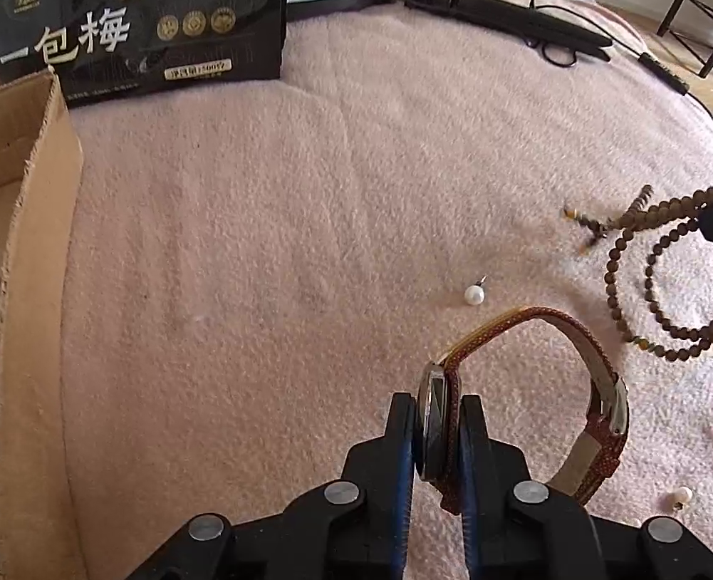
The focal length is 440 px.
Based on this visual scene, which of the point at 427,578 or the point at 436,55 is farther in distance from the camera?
the point at 436,55

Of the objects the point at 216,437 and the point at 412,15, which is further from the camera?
the point at 412,15

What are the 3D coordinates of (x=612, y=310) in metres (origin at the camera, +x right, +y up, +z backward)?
(0.130, -0.010, -0.197)

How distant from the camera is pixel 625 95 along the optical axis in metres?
0.322

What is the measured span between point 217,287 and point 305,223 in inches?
2.10

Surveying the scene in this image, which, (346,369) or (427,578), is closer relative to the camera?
(427,578)

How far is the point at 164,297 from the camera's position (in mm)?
185

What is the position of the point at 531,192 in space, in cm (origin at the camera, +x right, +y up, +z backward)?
(9.9, 5.7, -23.4)

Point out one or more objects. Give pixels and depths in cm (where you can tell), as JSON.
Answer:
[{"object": "open cardboard box", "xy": [38, 301]}, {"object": "pink blanket", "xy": [288, 216], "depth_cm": 21.3}, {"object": "single pearl earring", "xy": [474, 294], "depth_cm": 19.2}, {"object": "strand", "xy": [666, 288]}, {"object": "wristwatch", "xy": [435, 427], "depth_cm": 10.5}]

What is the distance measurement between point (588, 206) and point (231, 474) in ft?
0.777

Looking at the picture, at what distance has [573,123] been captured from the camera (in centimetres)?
28.2

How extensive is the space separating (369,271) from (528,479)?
133mm

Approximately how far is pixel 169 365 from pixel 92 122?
19.4 cm

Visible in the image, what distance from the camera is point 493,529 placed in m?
0.069

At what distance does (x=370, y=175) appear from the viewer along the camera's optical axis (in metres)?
0.230

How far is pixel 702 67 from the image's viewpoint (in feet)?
3.807

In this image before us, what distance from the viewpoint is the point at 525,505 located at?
0.070 metres

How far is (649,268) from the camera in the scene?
0.670 ft
